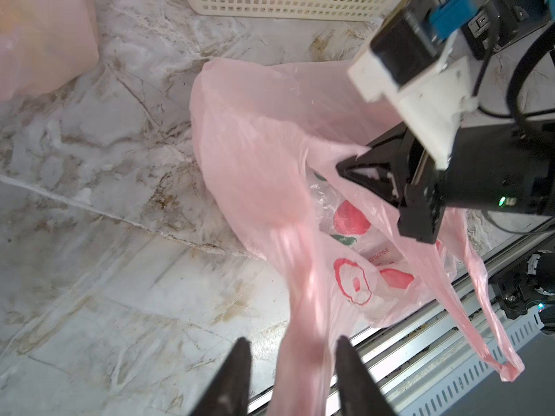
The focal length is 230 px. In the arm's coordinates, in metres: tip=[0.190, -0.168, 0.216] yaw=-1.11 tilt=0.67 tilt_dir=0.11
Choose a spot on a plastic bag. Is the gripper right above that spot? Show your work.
Plastic bag: at (31, 41)
Going straight down, the gripper lands at: (288, 339)
Offset right in the image ~ -0.197 m
Offset up in the image ~ 0.206 m
Image right, in the arm's axes = (cos(yaw), sin(yaw)) = (cos(-1.11), sin(-1.11)) = (0.445, -0.896)
Image up, in the arm's axes = (-sin(yaw), cos(yaw)) = (0.896, 0.445)
Move = offset right * image right + offset up * image up = -0.197 * (0.445, -0.896) + 0.206 * (0.896, 0.445) = (0.097, 0.268) m
New position = tip + move = (0.190, -0.168) + (0.097, 0.268) = (0.287, 0.100) m
Length of the move = sqrt(0.097**2 + 0.268**2) = 0.285 m
Lined up (within 0.02 m)? 0.285 >= 0.02, so no
